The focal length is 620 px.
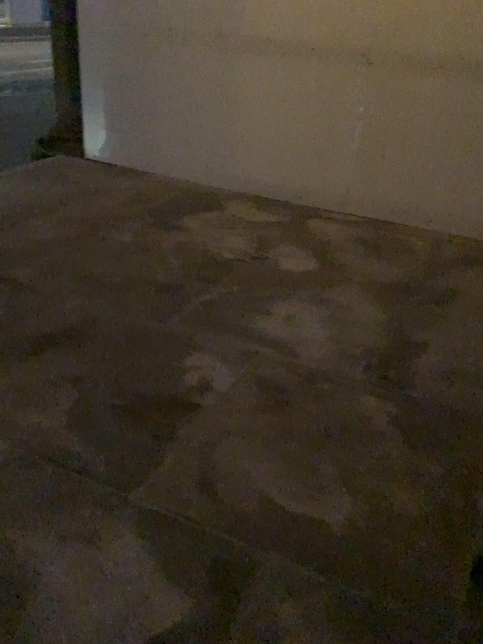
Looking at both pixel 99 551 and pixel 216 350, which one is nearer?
pixel 99 551

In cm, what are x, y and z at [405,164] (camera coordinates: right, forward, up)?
(114, 425, 109)

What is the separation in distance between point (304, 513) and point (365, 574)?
0.27 m

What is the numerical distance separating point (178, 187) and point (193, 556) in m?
3.54

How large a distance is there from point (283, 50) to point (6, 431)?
10.9 ft

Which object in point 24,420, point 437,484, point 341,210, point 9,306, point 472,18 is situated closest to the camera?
point 437,484

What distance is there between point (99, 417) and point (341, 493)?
0.91 metres

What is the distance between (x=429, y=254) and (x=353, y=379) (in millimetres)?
1652

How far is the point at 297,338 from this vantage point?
291 centimetres

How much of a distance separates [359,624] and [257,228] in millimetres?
2940

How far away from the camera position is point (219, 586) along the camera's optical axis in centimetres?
169

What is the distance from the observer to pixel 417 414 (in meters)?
2.44

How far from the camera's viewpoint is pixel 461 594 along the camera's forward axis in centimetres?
171

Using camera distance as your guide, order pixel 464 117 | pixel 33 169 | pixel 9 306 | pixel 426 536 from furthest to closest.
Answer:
pixel 33 169
pixel 464 117
pixel 9 306
pixel 426 536

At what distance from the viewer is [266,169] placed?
4.72 m

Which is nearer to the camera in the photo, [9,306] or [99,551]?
[99,551]

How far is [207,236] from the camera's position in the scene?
3.99 metres

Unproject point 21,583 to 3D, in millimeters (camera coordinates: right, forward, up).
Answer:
(-585, 1660, -695)

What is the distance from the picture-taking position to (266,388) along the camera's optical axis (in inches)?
99.7

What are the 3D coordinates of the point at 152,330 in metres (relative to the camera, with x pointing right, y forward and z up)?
(-0.42, 2.89, -0.04)

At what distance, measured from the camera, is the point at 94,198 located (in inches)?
176

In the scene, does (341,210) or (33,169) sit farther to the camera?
(33,169)

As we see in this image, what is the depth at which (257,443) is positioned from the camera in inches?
87.6
